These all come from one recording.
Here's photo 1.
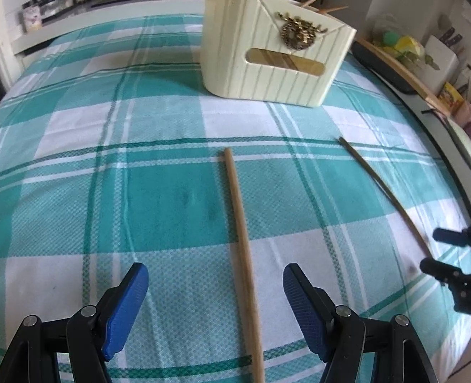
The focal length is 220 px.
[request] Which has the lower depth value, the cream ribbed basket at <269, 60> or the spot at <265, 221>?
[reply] The spot at <265, 221>, I think.
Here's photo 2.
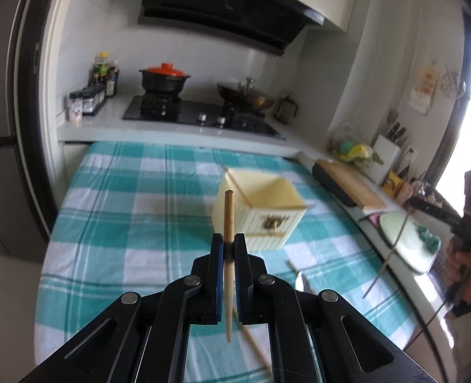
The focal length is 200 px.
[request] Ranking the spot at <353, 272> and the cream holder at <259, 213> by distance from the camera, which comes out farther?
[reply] Farther: the spot at <353, 272>
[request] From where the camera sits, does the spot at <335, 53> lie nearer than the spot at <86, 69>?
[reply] no
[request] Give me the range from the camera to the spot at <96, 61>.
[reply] Approximately 71.1 cm.
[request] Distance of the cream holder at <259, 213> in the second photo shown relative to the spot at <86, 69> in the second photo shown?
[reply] The distance is about 99.6 cm.
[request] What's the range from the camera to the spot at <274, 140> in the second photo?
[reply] 91.7 cm from the camera.
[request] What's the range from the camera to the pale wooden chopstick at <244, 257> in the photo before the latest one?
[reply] I'd say 14.1 cm.
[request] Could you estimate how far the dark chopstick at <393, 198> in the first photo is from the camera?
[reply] Close to 20.7 cm.
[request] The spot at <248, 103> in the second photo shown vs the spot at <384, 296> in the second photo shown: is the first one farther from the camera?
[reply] yes
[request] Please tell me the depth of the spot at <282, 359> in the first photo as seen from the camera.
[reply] Close to 10.7 cm.
